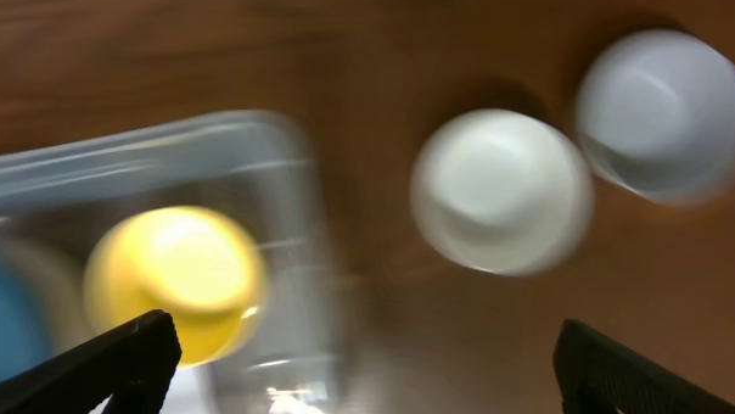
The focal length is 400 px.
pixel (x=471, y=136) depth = 0.33 m
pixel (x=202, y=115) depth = 0.33 m
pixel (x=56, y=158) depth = 0.33 m
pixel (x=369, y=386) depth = 0.35 m
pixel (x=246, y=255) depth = 0.34 m
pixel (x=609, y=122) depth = 0.33 m
